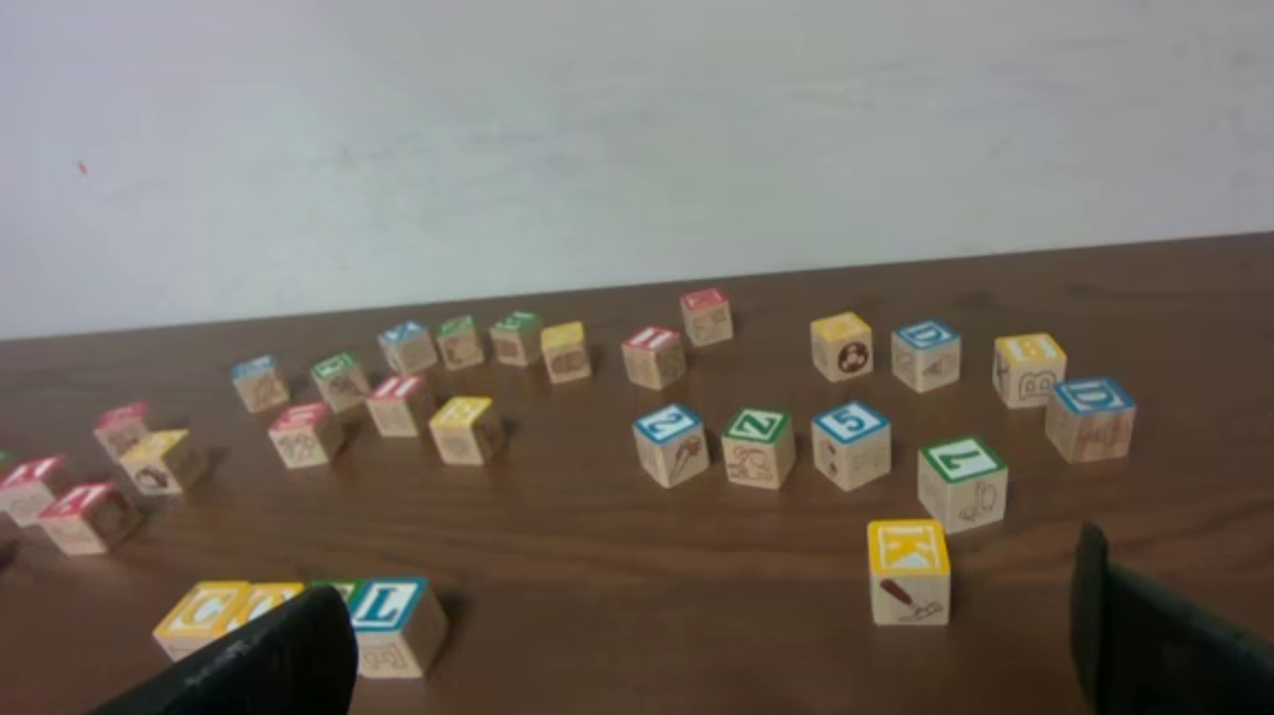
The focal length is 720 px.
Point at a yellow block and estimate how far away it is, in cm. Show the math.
Pixel: (907, 548)
Endpoints: (870, 547), (945, 547)
Span in the image = 945 - 870 = 75 px
Actual span ≈ 2.9 cm
Distance = focal length × actual span / span in the image = 720 × 2.9 / 75 = 27.8 cm
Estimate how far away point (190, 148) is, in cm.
64.1
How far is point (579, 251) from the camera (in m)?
0.640
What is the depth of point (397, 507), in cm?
41.5
